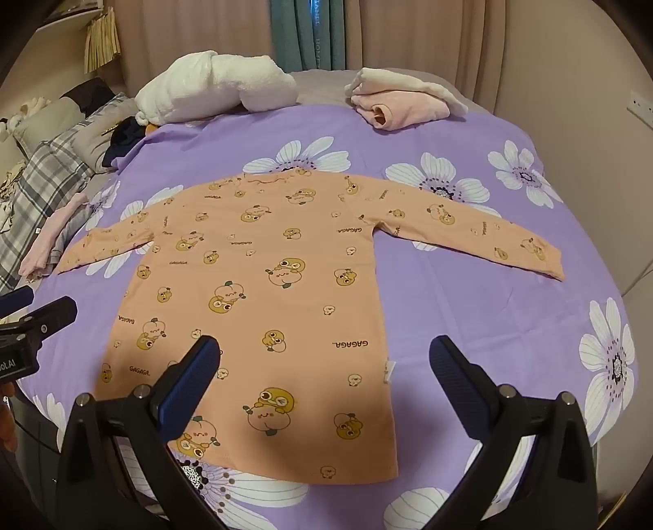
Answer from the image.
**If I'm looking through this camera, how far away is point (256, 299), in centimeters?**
30 centimeters or so.

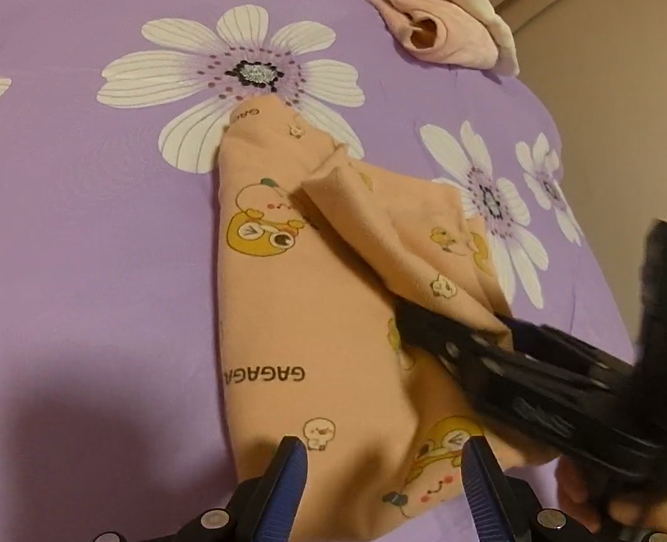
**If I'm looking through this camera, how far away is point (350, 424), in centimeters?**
15 centimeters or so.

